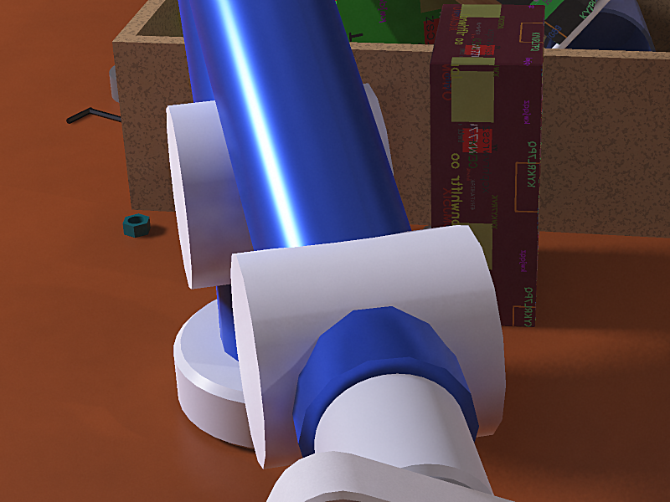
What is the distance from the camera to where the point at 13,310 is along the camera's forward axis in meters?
0.92

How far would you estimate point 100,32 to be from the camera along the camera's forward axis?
133.2cm

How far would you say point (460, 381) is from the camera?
59.4cm

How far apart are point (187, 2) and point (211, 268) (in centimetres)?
14.3

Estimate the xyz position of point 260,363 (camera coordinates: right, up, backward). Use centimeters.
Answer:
(-3.0, -4.5, -60.7)

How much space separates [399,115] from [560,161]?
0.10 meters

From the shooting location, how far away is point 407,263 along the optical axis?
63.1cm

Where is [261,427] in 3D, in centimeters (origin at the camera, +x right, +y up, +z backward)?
(-3.0, -7.3, -62.6)

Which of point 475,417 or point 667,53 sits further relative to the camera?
point 667,53

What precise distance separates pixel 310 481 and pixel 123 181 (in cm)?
59.2

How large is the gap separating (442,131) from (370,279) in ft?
0.71

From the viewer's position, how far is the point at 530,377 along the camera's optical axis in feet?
2.72

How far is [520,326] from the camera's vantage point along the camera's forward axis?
87.7 cm

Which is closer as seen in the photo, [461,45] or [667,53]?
[461,45]

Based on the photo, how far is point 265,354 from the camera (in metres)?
0.61

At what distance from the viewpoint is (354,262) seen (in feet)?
2.07

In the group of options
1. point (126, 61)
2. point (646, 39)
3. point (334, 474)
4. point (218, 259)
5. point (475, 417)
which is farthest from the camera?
point (646, 39)
